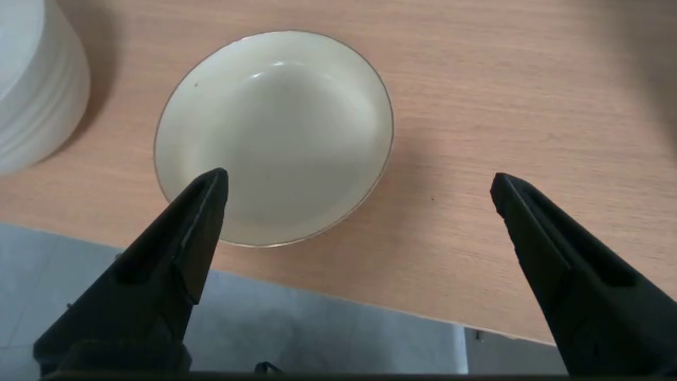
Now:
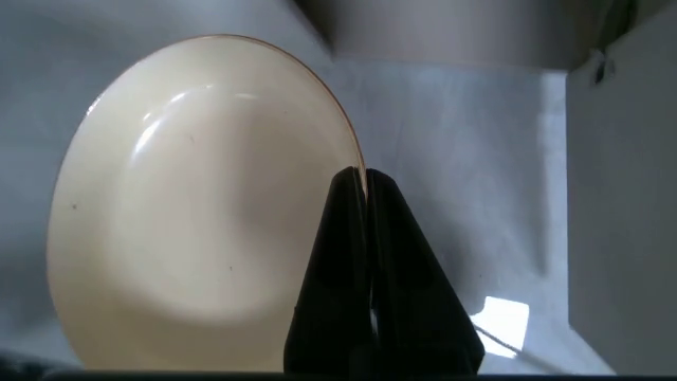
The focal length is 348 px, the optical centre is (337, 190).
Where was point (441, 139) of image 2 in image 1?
[391, 315]
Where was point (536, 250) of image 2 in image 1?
out of view
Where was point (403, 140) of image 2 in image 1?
[362, 313]
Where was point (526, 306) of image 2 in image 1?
out of view
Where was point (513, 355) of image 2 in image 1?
out of view
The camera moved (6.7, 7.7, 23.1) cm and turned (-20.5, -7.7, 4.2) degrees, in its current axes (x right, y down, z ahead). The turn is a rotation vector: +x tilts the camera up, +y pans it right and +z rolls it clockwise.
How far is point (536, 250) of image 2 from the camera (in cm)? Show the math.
In image 1: out of view, so can't triangulate
Depth ≈ 62.8 cm
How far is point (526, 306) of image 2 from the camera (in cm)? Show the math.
In image 1: out of view, so can't triangulate
Depth ≈ 65.0 cm
